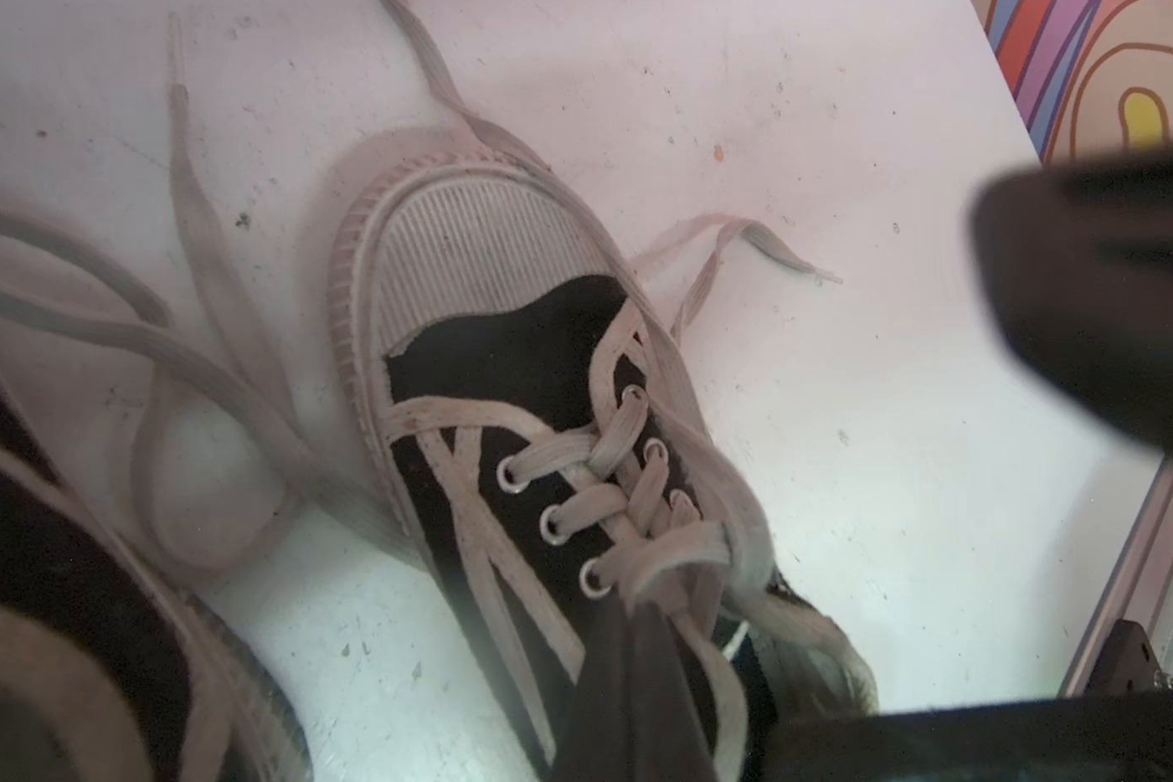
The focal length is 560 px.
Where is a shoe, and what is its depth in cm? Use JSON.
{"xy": [565, 488], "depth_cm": 14.6}
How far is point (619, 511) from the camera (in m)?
0.144
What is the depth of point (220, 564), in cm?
14.1
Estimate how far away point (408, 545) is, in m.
0.161
